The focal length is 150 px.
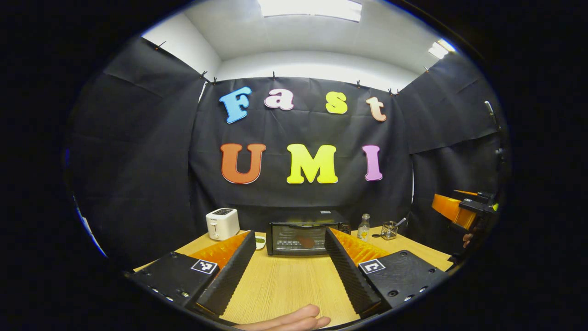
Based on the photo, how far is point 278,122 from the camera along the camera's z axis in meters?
0.968

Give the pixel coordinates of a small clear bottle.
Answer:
[364, 227]

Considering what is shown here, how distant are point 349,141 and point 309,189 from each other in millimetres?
473

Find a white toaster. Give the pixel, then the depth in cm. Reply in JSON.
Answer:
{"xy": [222, 224], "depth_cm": 58.7}

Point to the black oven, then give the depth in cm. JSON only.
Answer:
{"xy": [301, 237], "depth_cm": 51.8}

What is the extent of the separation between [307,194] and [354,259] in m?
0.833

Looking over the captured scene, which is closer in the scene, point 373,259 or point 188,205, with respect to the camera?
point 373,259

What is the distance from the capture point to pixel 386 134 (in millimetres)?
934

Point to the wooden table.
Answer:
(285,285)

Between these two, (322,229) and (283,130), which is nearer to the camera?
(322,229)

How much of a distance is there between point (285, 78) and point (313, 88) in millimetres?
261

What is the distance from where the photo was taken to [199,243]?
20.20 inches

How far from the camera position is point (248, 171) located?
2.992 ft

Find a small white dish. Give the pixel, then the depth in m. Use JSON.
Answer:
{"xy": [260, 241], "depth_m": 0.651}

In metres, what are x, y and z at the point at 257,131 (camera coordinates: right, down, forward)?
(-0.238, -0.282, 0.951)

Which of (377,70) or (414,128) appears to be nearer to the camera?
(414,128)

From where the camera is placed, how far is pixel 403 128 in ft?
3.089

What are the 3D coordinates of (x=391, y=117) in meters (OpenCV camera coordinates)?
(0.838, -0.481, 0.959)

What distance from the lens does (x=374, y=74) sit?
1121mm

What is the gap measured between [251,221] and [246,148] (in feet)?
1.777

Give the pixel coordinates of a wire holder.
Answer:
[389,230]

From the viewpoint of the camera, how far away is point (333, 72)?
112.1cm

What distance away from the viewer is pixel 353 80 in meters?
1.108
